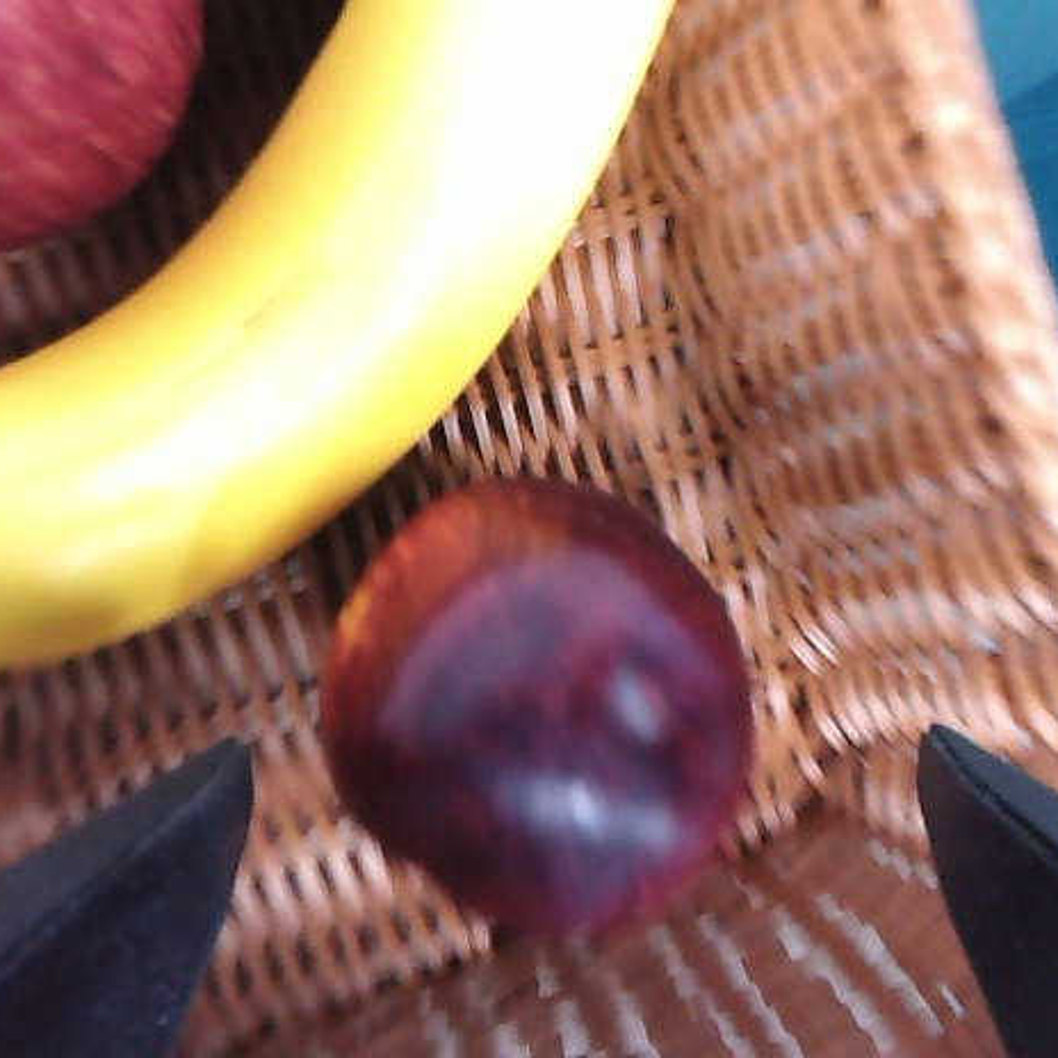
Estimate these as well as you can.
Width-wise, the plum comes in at 5.6 centimeters.
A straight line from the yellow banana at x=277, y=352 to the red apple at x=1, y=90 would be 4.1 centimeters long.
